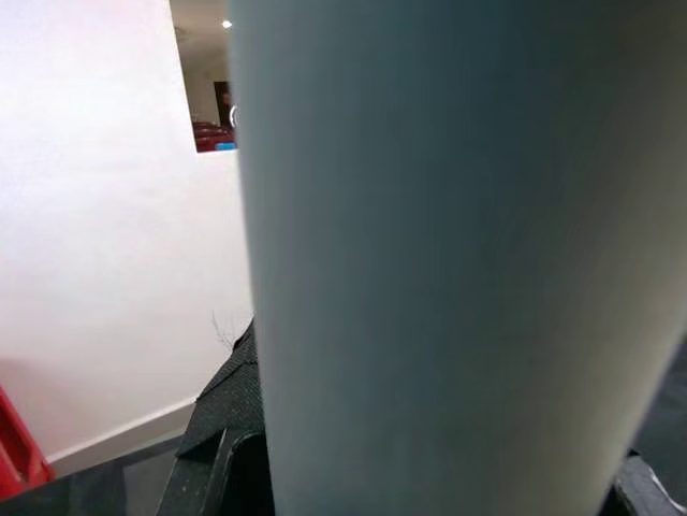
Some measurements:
[request] In this photo, does the leg seen at x=429, y=270 lie less than 0.03 metres from the point the shot was taken from? Answer yes or no.
[reply] No.
[request] In this photo, does point x=590, y=130 lie less than 0.027 metres from the point the shot was taken from? Answer yes or no.
[reply] No.
[request] In this photo, does point x=345, y=366 lie less than 0.12 metres from the point the shot was taken from? Answer yes or no.
[reply] Yes.
[request] In this photo, does point x=649, y=319 lie less than 0.02 metres from the point the shot was taken from? Answer yes or no.
[reply] No.
[request] In this photo, does point x=549, y=337 lie less than 0.03 metres from the point the shot was taken from? Answer yes or no.
[reply] No.
[request] In this photo, does point x=610, y=211 lie less than 0.09 metres from the point the shot was taken from? Answer yes or no.
[reply] Yes.
